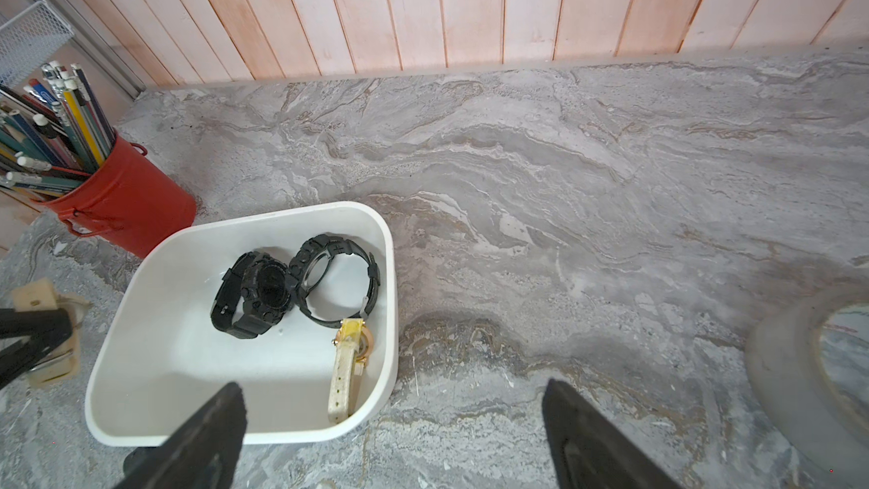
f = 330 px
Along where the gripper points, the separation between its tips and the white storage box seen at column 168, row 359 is 16.2 centimetres.
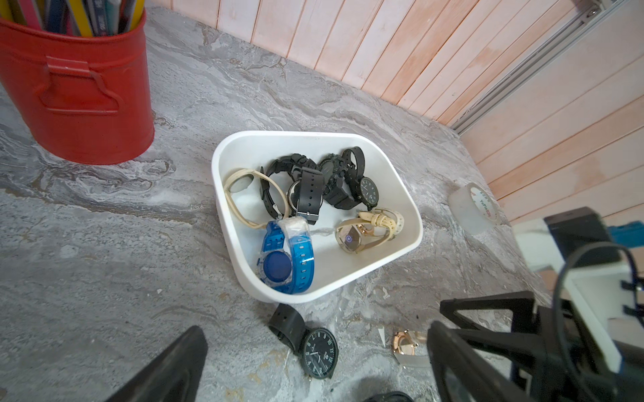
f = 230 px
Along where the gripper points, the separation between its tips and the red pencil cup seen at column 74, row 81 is 10.3 centimetres.
